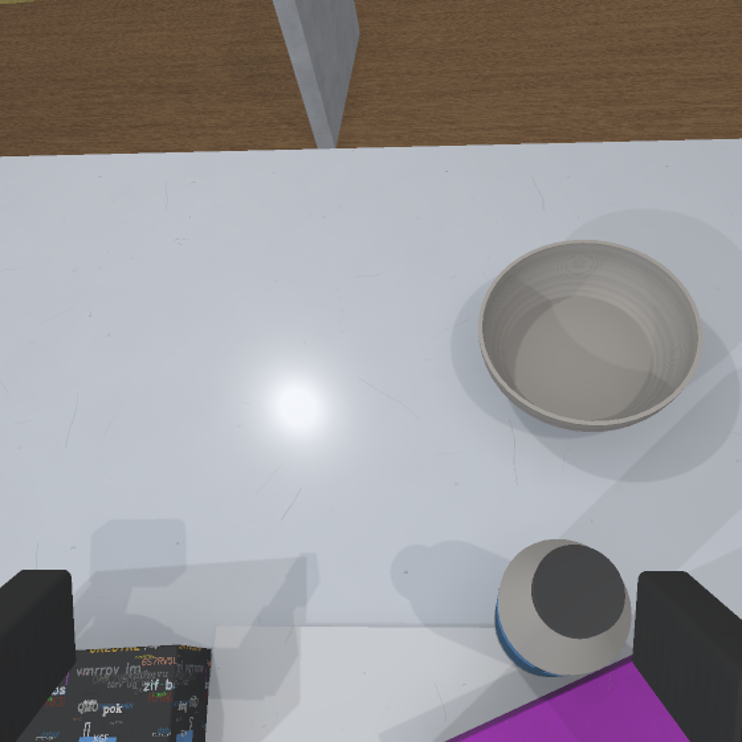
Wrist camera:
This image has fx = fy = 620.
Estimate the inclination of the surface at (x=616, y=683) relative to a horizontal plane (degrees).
0 deg

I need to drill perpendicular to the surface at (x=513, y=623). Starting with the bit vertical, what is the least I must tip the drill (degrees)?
67 deg

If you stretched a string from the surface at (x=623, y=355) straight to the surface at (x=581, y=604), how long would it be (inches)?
9.1 inches

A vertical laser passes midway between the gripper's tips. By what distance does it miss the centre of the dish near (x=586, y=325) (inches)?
8.2 inches

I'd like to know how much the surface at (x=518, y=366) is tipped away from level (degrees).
0 deg

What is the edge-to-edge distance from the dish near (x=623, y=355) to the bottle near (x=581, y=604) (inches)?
3.1 inches

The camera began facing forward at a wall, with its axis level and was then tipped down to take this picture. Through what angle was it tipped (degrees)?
62 deg

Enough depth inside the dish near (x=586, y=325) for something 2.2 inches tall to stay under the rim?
no

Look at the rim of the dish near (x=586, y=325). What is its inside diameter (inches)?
4.9 inches

